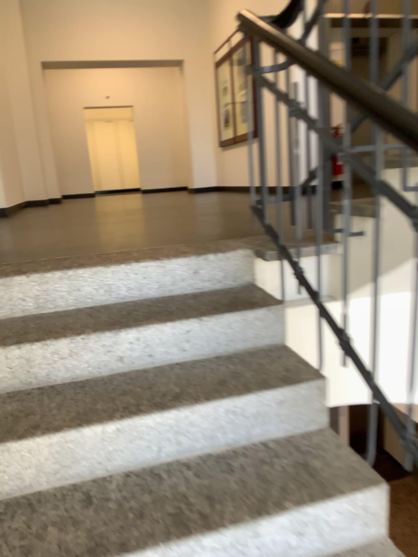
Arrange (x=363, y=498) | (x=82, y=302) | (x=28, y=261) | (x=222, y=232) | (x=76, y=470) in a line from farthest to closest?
(x=222, y=232)
(x=28, y=261)
(x=82, y=302)
(x=76, y=470)
(x=363, y=498)

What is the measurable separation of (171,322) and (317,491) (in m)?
0.69

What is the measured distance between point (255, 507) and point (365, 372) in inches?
18.8

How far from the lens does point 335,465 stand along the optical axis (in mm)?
1262

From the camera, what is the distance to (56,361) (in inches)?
58.6

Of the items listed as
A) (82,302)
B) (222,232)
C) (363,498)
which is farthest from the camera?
(222,232)

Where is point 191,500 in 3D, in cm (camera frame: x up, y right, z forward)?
(-58, -4, 116)

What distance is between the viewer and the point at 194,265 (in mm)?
1871

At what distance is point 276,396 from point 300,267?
2.32 feet

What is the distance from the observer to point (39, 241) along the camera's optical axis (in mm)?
2500

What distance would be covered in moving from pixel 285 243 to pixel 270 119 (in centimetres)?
52

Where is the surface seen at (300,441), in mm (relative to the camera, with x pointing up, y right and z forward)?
(-510, 278, 1387)

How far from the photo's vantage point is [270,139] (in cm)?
185

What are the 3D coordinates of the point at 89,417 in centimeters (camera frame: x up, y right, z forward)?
(-40, -33, 128)

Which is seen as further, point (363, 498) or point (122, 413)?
point (122, 413)

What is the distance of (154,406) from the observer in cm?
132

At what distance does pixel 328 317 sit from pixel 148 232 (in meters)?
1.40

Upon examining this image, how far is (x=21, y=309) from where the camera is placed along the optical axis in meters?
1.72

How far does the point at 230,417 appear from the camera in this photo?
1.35 metres

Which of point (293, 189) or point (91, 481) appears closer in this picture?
point (91, 481)

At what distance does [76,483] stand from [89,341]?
0.43 metres

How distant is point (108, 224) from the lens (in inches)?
122

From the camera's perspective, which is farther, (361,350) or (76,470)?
(361,350)
